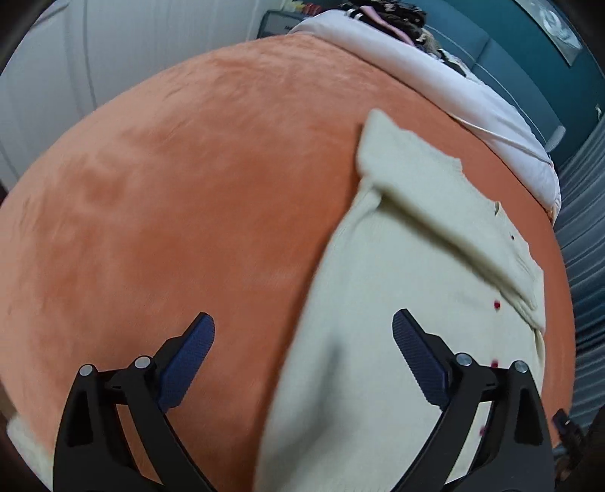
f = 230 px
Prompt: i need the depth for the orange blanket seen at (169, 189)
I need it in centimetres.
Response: 15.9 centimetres

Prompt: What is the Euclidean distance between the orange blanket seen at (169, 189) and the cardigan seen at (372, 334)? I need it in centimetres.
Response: 18.8 centimetres

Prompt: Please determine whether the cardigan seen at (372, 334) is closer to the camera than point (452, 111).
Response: yes

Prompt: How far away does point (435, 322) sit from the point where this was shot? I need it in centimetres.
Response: 17.4 centimetres

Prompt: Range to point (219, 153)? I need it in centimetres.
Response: 19.1 centimetres

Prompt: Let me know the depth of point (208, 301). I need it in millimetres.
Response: 134 millimetres

